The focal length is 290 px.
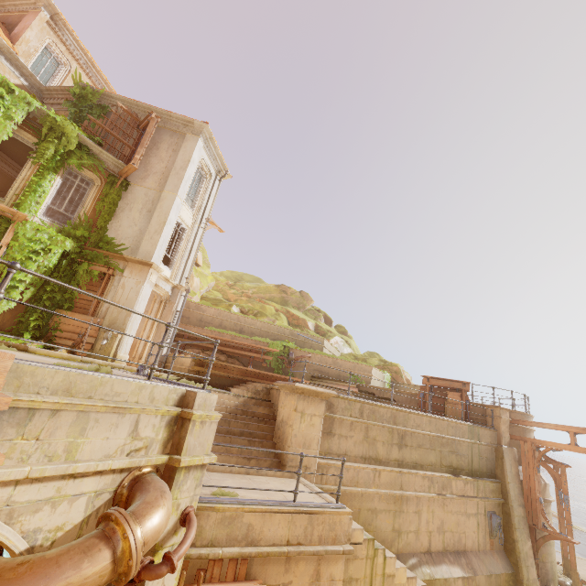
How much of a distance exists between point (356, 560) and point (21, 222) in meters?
15.3

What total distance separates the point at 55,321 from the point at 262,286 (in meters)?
22.4

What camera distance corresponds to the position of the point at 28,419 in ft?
10.3

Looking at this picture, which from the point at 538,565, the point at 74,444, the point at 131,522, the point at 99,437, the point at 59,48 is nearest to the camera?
the point at 131,522

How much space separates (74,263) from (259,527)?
41.0 ft

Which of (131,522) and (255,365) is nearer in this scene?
(131,522)

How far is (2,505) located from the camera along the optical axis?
9.70 ft

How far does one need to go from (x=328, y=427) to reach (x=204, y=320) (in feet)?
36.8

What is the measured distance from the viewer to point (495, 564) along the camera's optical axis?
11508 millimetres

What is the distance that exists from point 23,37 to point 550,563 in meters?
34.8

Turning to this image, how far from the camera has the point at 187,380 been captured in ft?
42.5

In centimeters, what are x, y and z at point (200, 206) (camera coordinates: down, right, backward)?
(-510, -548, -1728)

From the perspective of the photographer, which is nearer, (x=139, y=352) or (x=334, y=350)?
(x=139, y=352)

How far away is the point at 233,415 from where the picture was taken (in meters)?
9.70

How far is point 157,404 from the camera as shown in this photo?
458 cm

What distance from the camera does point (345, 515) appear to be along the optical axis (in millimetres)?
6566

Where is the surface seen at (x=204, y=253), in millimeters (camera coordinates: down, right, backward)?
(-4246, -9419, -31234)

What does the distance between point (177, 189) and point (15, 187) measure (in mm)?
6129

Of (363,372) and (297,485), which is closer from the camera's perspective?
(297,485)

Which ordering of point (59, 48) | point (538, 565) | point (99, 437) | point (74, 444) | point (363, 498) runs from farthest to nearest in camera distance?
point (59, 48) → point (538, 565) → point (363, 498) → point (99, 437) → point (74, 444)

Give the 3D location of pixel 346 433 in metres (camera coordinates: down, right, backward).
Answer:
(4.95, 1.89, -10.31)

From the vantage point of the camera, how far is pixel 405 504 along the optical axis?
1052cm

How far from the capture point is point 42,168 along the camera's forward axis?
1195 centimetres
